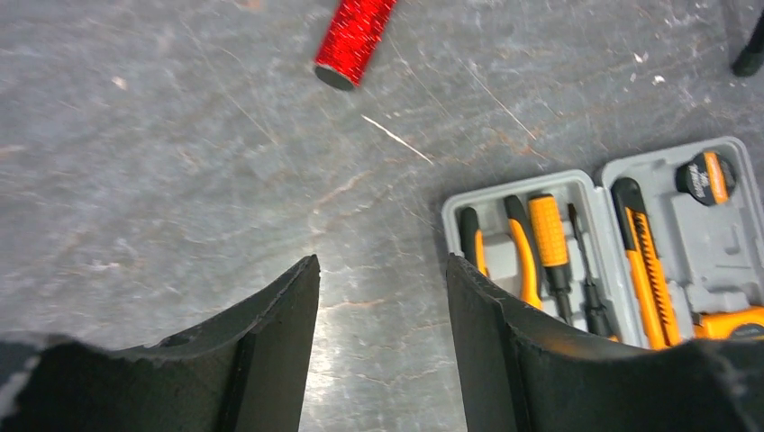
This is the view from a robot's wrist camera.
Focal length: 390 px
<question>If this photo were rotated 90 degrees clockwise, would the screwdriver at (x=542, y=204) end up nearer the top or bottom?</question>
<answer>bottom</answer>
<question>Would panning the wrist camera slightly right bring the screwdriver at (x=542, y=204) nearer the image centre?</question>
<answer>yes</answer>
